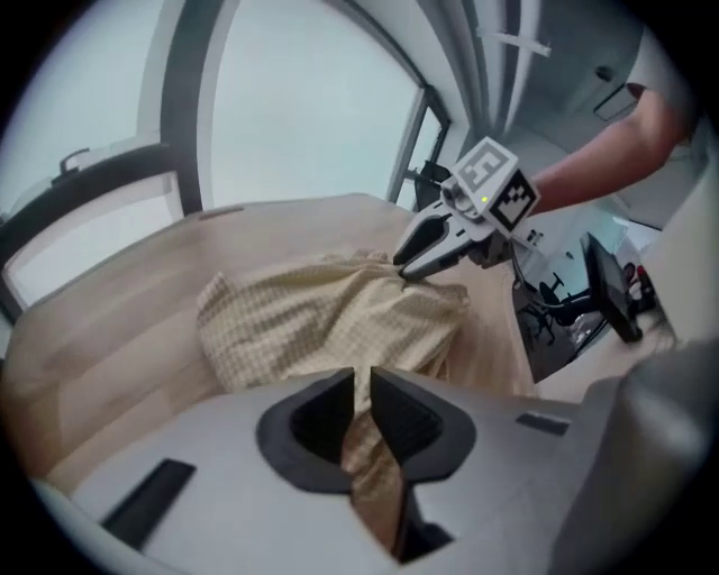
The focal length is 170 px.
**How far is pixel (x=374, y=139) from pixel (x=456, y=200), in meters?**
1.327 meters

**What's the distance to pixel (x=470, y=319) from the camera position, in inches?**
10.3 inches

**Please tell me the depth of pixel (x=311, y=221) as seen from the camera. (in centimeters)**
39.1 centimeters

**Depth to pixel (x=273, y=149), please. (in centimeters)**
61.5 centimeters

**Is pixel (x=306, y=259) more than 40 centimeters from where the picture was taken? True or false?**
False

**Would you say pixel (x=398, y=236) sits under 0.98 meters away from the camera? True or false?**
True

